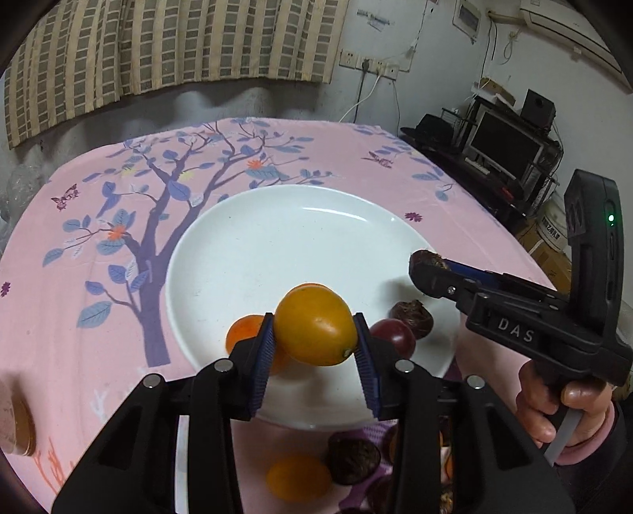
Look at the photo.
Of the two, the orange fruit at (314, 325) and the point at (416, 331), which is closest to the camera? The orange fruit at (314, 325).
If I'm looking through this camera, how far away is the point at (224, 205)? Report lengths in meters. 0.236 m.
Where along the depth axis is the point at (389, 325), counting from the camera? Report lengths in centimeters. 15.9 cm.
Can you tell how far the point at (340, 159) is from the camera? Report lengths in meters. 0.433 m.
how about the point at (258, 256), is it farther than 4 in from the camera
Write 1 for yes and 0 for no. 1
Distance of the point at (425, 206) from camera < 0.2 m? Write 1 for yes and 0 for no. 0
